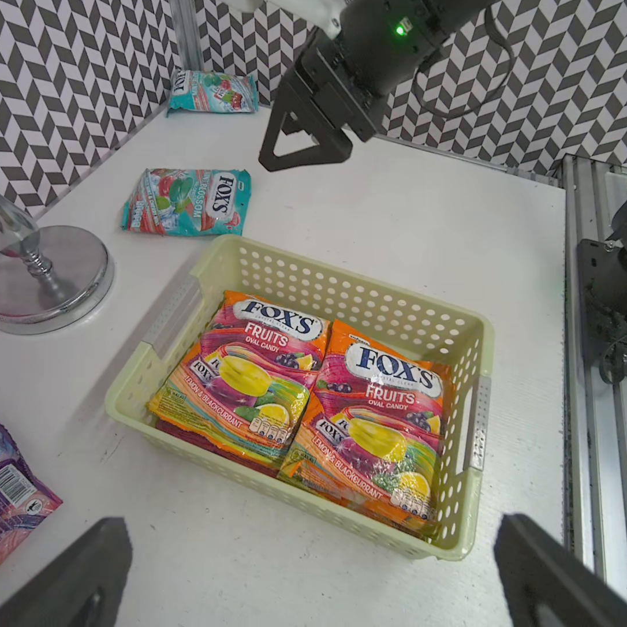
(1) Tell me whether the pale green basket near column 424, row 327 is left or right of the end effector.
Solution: right
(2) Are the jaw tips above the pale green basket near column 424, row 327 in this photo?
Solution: no
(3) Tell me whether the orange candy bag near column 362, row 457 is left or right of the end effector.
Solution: right
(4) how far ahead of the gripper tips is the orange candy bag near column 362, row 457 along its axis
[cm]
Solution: around 16.1 centimetres
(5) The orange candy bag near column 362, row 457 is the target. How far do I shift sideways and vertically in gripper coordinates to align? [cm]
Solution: 5.6 centimetres right, 15.2 centimetres down
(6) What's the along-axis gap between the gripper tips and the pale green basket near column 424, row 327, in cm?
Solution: around 28.4 centimetres
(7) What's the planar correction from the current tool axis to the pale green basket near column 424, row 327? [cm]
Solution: 13.7 centimetres right, 11.3 centimetres down
